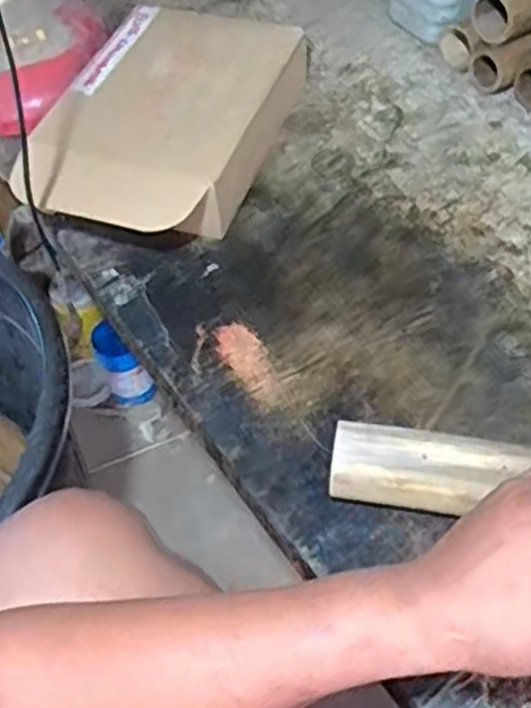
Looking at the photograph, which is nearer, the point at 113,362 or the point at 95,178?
the point at 95,178

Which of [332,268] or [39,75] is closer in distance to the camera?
[332,268]

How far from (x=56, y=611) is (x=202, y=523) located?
2.482 feet

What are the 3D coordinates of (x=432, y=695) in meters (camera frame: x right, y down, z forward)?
(0.103, 0.210, 0.493)

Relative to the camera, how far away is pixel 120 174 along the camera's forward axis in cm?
70.8

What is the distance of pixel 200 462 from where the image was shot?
3.978 ft

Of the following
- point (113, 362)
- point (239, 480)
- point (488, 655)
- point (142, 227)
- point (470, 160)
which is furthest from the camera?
point (113, 362)

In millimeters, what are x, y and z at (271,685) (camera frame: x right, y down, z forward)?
(3, 157, 379)

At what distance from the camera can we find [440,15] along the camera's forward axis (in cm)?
88.2

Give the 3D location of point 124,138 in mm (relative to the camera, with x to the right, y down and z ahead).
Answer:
(-135, -207, 730)

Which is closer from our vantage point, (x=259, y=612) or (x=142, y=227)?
(x=259, y=612)

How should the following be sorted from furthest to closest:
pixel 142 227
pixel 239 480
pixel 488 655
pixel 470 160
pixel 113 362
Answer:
pixel 113 362
pixel 470 160
pixel 142 227
pixel 239 480
pixel 488 655

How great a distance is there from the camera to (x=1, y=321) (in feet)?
2.787

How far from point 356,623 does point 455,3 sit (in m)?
0.751

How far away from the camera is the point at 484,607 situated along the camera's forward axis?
36.0 cm

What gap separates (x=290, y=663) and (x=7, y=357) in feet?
2.069

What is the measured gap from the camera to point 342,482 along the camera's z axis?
0.543 meters

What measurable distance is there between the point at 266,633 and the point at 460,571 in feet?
0.321

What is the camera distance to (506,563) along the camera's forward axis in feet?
1.183

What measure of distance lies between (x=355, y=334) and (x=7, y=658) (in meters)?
0.388

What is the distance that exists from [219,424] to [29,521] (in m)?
0.161

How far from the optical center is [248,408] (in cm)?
63.2

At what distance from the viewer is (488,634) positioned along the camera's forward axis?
1.184 feet
